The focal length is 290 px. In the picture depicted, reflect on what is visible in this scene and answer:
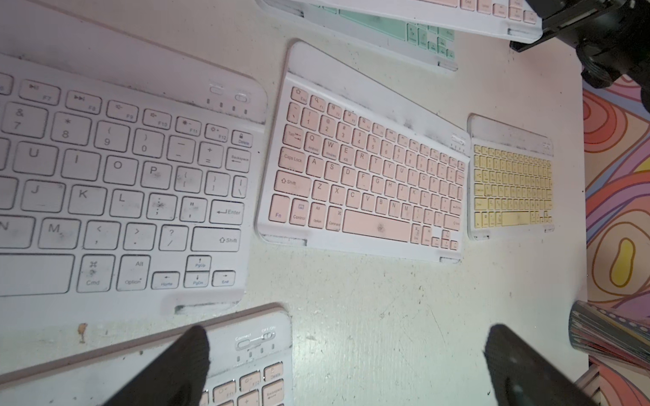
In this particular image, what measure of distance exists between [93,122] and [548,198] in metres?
0.578

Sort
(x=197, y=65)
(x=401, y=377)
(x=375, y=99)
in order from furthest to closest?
(x=401, y=377), (x=375, y=99), (x=197, y=65)

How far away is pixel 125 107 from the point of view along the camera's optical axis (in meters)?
0.172

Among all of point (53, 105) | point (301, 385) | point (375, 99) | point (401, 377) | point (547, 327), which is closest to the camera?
point (53, 105)

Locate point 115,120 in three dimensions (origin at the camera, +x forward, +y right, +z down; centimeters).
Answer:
(17.1, -12.0, -4.5)

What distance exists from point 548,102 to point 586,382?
510 millimetres

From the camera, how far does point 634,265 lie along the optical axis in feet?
1.737

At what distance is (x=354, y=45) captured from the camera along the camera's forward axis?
0.254 metres

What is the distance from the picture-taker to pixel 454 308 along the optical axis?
0.332 metres

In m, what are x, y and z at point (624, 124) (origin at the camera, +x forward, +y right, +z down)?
(0.533, 0.615, -0.151)

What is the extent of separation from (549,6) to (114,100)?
34.5cm

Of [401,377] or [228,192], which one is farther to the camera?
[401,377]

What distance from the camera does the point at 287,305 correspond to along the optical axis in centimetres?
22.8

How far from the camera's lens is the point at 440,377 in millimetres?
321

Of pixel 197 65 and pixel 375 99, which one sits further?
pixel 375 99

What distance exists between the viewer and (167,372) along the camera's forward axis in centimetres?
8.1

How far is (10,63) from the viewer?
14.9 cm

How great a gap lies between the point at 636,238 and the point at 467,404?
50.4 centimetres

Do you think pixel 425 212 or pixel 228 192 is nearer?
pixel 228 192

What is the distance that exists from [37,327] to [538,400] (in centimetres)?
21.6

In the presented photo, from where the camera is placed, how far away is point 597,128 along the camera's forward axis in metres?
0.572

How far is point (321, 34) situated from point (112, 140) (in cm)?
16.8

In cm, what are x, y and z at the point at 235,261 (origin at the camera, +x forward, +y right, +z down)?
(20.7, -6.1, 3.7)
